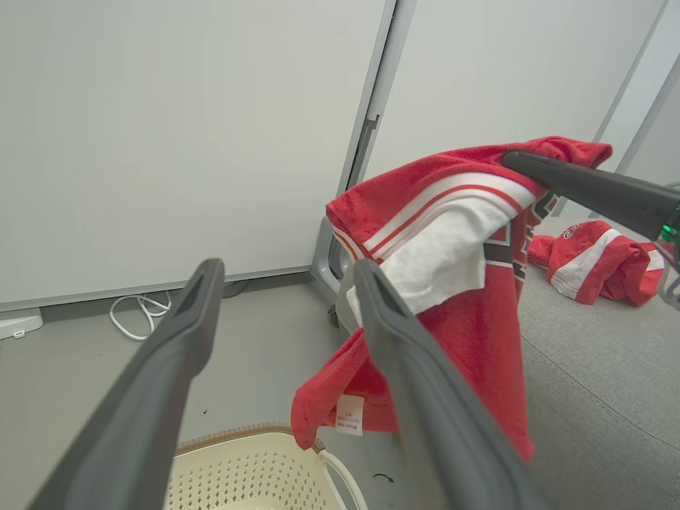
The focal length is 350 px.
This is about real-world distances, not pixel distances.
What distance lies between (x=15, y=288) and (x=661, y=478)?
0.957 m

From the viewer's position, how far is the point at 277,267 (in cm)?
90.7

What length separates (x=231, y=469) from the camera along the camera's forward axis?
0.446 metres

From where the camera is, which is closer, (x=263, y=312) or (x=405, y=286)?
(x=405, y=286)

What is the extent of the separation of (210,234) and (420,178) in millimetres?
627

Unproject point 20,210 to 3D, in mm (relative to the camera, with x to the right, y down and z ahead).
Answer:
(-548, -77, 521)

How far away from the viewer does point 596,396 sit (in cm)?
39.0

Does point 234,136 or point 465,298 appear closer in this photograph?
point 465,298

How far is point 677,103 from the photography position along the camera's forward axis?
3.785ft

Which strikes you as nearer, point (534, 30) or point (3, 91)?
point (3, 91)

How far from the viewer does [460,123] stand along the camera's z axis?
97.8cm

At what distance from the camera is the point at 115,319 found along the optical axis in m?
0.718

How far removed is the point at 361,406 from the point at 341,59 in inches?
26.59

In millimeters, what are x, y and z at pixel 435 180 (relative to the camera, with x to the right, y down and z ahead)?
(57, -45, 213)

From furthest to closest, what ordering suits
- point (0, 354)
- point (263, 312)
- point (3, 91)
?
1. point (263, 312)
2. point (0, 354)
3. point (3, 91)

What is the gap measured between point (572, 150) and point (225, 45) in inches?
23.26

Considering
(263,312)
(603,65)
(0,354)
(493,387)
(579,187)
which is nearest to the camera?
(579,187)

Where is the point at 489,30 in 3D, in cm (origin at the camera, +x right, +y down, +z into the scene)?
(36.5, -55.1, 85.8)

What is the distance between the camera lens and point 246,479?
1.534 ft

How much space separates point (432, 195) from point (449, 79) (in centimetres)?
80.8

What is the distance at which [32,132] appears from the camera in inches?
18.82

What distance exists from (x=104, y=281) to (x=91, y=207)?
170mm

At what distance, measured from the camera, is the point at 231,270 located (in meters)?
0.832
